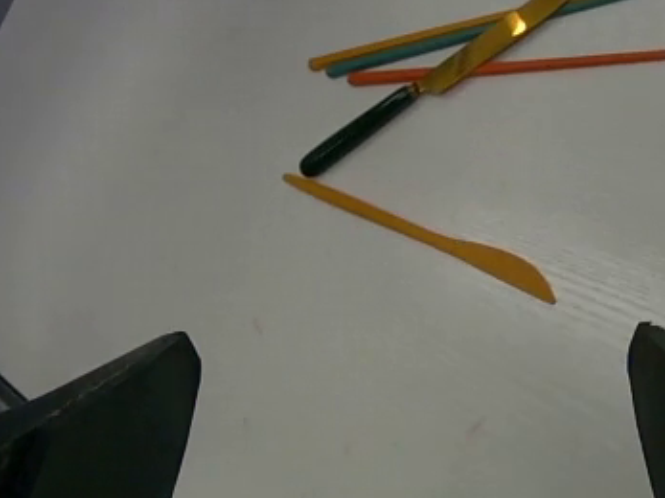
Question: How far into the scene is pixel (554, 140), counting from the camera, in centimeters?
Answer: 36.4 cm

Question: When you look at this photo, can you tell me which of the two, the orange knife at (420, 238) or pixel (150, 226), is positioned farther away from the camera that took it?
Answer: pixel (150, 226)

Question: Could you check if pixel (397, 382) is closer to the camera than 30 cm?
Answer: no

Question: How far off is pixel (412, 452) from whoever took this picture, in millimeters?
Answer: 366 mm

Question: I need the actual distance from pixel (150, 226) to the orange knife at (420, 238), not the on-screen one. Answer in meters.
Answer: 0.212 m

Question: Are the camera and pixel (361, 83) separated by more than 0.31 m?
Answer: yes

